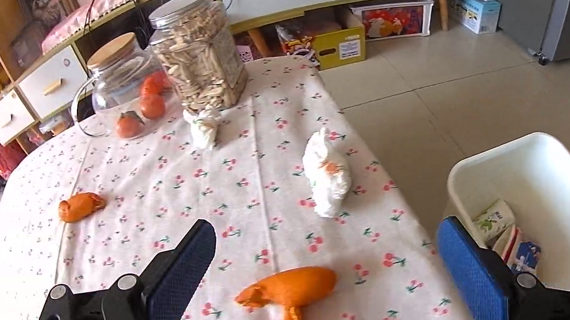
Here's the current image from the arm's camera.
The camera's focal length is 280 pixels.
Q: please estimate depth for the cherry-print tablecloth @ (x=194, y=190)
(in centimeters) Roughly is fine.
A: 28
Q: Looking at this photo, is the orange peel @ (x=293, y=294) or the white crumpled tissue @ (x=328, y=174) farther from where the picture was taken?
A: white crumpled tissue
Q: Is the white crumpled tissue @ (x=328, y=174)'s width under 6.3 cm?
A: yes
